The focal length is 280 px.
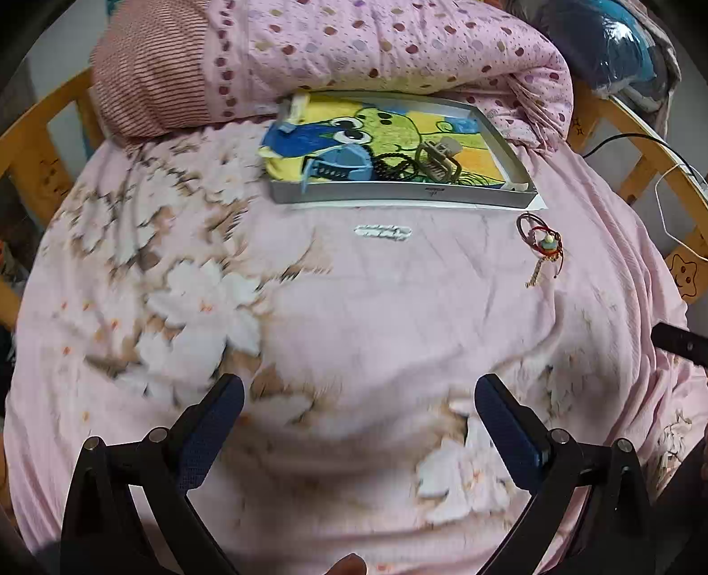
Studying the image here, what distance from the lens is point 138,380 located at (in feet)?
0.548

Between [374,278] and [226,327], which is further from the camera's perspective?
[374,278]

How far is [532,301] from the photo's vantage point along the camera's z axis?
24.8 cm

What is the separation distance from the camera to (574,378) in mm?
201

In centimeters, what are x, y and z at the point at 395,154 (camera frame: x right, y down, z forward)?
(5.6, -18.3, 34.5)

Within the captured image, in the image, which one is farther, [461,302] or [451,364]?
[461,302]

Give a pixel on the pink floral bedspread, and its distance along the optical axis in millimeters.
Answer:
[378, 318], 224 millimeters

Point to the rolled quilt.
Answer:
(378, 45)

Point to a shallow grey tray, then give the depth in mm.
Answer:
(400, 193), 292 mm

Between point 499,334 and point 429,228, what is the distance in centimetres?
13.2

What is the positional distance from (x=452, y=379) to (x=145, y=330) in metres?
0.260

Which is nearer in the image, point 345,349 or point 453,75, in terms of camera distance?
point 345,349

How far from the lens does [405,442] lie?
0.169m

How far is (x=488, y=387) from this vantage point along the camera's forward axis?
0.092 m

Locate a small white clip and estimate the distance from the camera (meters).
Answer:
[383, 232], 0.275 meters

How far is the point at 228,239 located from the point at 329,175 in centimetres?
12.4

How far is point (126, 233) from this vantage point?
0.235 m

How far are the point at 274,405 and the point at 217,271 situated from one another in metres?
0.135

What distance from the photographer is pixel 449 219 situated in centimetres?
29.5

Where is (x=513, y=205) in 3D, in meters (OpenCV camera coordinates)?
(0.216, -0.114, 0.319)

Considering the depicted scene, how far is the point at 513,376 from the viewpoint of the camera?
0.195 metres

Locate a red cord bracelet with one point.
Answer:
(541, 240)
